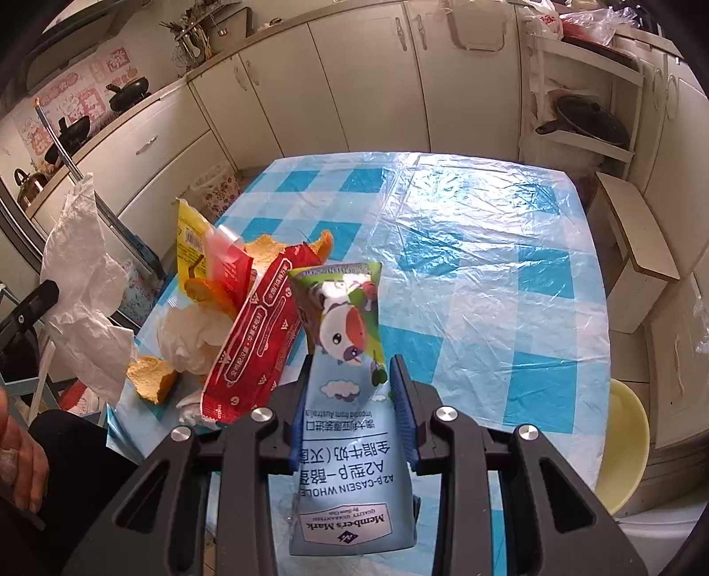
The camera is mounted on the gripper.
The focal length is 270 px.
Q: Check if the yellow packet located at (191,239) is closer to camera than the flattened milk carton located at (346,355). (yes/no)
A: no
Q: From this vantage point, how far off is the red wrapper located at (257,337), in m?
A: 0.174 metres
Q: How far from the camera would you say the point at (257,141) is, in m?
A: 1.177 metres
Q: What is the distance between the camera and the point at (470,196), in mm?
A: 280 millimetres
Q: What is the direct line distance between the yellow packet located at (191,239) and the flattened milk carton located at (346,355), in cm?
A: 19.0 centimetres
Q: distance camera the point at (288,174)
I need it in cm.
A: 40.5 centimetres
